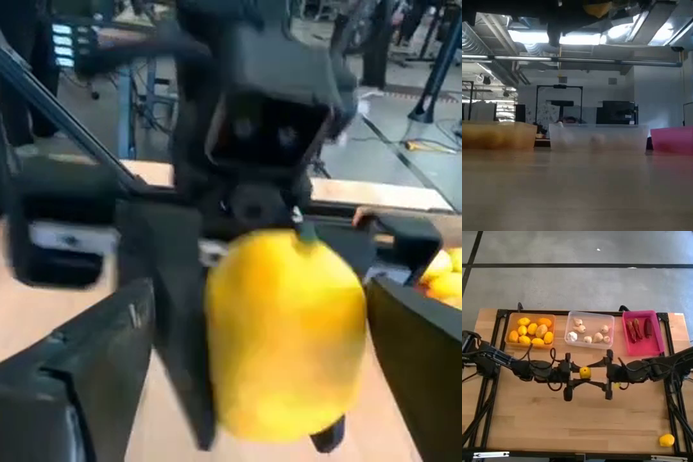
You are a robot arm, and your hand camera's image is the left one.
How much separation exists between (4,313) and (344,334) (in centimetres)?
42.2

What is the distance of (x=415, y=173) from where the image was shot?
3.376 metres

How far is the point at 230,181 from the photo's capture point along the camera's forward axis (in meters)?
0.172

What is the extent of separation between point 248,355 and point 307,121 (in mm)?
93

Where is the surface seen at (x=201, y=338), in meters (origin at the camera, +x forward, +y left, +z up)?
(0.120, 0.009, -0.031)

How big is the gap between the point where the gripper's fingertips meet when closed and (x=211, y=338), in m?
0.017

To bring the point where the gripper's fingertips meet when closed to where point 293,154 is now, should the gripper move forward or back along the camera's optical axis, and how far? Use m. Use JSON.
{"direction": "forward", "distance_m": 0.056}

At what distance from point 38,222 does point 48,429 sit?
0.124 meters

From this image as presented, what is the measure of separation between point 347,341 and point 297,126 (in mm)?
87

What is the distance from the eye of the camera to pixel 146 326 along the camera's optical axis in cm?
9.6

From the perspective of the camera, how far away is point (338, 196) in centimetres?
73.0

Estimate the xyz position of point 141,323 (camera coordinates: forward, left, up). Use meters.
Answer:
(0.093, 0.020, -0.021)

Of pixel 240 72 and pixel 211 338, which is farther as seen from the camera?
pixel 240 72

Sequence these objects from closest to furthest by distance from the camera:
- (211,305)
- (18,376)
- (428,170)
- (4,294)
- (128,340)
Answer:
(18,376)
(128,340)
(211,305)
(4,294)
(428,170)

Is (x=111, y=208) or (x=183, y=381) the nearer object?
(x=183, y=381)

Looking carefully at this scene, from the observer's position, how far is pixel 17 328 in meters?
0.410

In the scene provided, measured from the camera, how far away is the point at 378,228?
0.572ft

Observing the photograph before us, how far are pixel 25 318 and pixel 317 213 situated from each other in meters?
0.451

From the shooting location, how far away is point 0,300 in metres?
0.438

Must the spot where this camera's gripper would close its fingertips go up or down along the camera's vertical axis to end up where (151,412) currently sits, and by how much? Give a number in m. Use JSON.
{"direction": "down", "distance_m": 0.138}

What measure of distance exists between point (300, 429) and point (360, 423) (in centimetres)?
32.3

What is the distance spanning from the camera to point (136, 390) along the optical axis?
9.1 centimetres

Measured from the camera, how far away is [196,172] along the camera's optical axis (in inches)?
6.74

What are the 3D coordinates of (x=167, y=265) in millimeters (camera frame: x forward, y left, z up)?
(134, 20, -11)

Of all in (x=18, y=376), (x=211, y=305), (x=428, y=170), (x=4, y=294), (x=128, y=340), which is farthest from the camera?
(x=428, y=170)

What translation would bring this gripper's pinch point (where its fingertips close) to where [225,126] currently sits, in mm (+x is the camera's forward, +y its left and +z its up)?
(45, 10, 57)

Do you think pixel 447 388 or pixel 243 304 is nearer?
pixel 447 388
